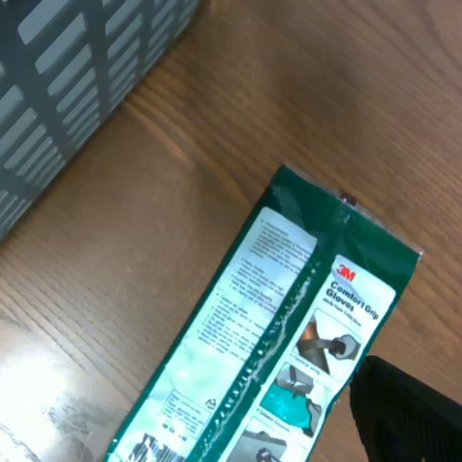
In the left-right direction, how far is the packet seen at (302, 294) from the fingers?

10.4 centimeters to the right

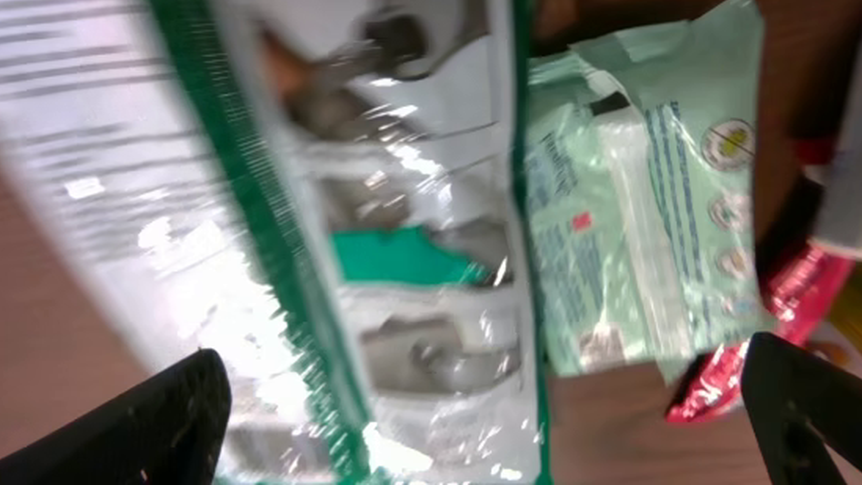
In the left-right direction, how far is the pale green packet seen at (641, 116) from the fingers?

4.1 centimeters to the right

